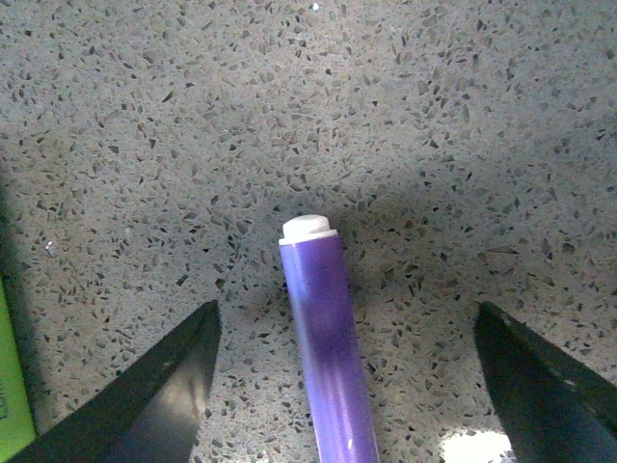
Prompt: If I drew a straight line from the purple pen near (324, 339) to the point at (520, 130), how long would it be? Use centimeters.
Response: Around 7.5 cm.

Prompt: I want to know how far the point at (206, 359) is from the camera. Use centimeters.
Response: 9.4 cm from the camera.

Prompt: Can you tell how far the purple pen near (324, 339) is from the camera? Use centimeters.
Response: It's roughly 9.6 cm from the lens.

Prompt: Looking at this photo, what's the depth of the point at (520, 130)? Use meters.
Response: About 0.102 m from the camera.

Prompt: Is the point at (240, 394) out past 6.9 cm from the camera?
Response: yes

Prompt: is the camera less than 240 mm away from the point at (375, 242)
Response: yes

